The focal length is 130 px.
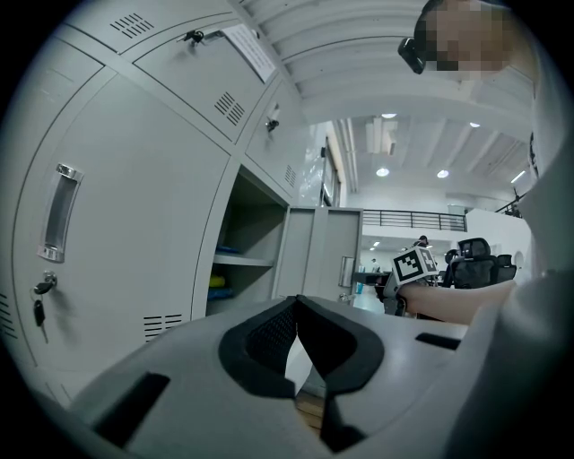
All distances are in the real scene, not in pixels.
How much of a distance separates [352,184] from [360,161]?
1.211 m

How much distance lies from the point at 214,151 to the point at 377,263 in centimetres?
684.0

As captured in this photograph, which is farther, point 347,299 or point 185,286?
point 347,299

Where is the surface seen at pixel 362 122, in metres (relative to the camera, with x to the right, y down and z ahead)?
(2.310, -3.422, 3.338)

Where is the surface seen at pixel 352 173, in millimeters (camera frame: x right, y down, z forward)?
(2642, -2373, 5173)

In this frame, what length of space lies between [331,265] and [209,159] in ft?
1.337

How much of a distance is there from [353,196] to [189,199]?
22.063 ft

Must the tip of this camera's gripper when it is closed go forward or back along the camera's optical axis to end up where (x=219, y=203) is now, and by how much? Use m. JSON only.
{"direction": "forward", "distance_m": 0.132}

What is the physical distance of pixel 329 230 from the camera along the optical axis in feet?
1.381

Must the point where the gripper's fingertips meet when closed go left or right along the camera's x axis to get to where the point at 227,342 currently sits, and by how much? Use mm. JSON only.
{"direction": "left", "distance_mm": 37}

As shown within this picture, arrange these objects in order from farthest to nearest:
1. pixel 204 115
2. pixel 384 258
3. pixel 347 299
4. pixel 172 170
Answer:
pixel 384 258 > pixel 347 299 > pixel 204 115 > pixel 172 170

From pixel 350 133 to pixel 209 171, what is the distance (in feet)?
15.579

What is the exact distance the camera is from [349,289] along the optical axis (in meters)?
0.362

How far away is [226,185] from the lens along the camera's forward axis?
0.825 ft

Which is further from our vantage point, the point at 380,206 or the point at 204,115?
the point at 380,206

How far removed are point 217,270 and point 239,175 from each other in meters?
0.524

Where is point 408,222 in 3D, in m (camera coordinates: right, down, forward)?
(5.112, -0.303, 4.767)

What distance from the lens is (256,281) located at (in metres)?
0.523

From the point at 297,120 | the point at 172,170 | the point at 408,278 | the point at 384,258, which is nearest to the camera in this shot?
the point at 172,170

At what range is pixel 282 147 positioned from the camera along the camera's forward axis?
0.417 meters

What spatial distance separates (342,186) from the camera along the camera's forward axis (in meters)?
5.590

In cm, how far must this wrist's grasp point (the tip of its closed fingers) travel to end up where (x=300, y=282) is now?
32.9

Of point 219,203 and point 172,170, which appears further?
point 219,203

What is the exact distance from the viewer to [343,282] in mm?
369

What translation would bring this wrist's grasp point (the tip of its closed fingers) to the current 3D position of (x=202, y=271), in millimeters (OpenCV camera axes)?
(-166, 22, 105)

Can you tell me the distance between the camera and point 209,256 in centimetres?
22.8

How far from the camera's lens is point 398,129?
2.937 metres
